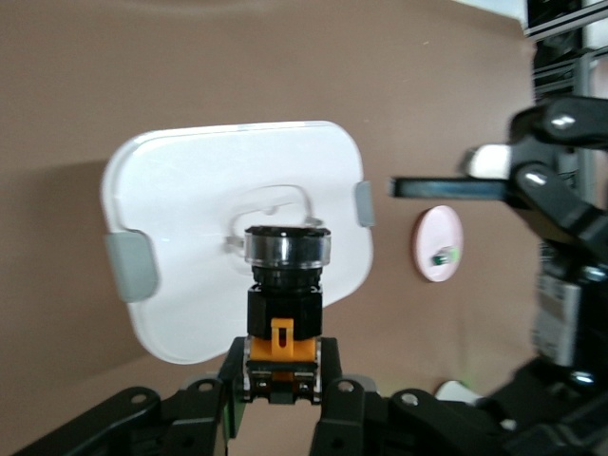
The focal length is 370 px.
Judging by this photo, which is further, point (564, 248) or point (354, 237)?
point (354, 237)

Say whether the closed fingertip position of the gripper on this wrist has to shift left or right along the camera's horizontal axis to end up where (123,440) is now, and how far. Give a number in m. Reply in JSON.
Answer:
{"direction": "left", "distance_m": 0.040}

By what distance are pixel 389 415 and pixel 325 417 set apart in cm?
2.5

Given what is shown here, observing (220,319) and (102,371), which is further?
(102,371)

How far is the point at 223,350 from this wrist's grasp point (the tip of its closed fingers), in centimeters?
25.3

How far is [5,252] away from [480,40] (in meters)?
1.15

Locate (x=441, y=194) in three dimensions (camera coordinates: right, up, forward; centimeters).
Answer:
(7.9, 2.2, 21.6)

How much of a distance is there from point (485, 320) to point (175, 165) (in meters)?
1.03

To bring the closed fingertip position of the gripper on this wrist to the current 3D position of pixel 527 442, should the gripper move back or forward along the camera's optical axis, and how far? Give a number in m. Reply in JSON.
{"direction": "forward", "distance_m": 0.047}

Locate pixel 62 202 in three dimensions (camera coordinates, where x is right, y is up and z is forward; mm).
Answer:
(-287, 34, 428)

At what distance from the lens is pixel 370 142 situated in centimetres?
74.8

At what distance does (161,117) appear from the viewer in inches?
19.40

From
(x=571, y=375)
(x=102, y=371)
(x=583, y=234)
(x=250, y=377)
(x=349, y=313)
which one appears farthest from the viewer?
(x=349, y=313)

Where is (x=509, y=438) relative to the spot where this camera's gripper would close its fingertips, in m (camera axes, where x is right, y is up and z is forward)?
(0.129, -0.059, 0.050)

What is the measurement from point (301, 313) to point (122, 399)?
0.06 m

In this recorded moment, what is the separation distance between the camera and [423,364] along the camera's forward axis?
0.89 meters

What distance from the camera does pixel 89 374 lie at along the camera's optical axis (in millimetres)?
451

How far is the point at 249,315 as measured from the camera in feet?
0.46

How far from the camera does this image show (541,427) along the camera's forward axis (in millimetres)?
218

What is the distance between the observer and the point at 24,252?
16.04 inches

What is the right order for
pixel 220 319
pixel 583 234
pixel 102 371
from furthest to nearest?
1. pixel 102 371
2. pixel 220 319
3. pixel 583 234

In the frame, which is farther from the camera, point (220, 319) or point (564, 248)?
point (220, 319)

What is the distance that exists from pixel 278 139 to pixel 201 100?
173mm

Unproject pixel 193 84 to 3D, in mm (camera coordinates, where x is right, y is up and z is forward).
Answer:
(-161, 209, 518)

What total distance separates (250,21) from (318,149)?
0.877 feet

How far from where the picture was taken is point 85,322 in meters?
0.45

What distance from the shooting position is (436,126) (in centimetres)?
89.1
